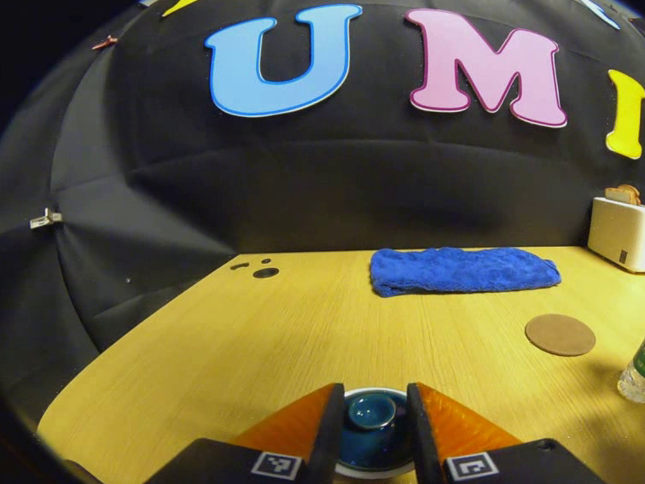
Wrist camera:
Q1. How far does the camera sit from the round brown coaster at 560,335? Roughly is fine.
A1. 205 millimeters

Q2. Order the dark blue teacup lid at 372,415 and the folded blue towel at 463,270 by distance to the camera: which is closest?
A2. the dark blue teacup lid

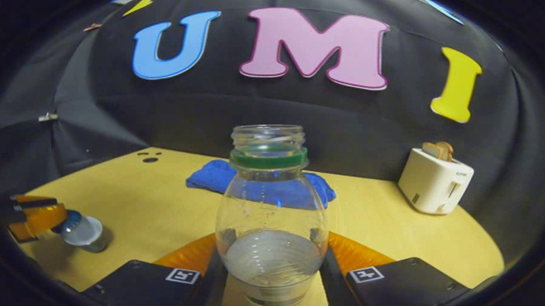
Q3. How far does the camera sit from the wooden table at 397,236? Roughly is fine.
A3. 288 millimeters

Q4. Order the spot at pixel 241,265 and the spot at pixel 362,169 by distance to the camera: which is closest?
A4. the spot at pixel 241,265

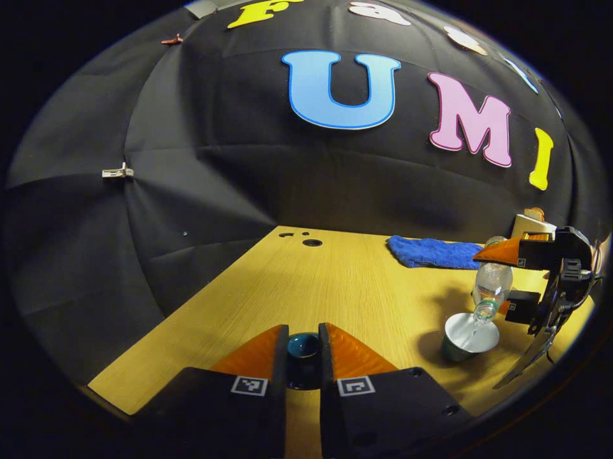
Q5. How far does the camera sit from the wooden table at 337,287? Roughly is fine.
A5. 346 millimeters

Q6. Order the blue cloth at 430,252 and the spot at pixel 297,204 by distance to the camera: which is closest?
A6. the blue cloth at 430,252

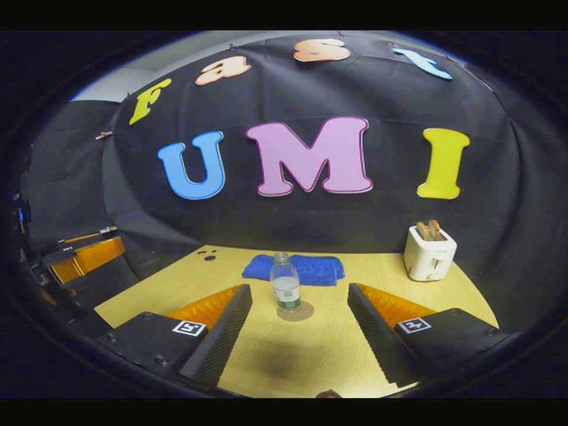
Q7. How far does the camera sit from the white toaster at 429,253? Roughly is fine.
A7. 410 millimeters

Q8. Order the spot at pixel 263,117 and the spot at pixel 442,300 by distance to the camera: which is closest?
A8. the spot at pixel 442,300

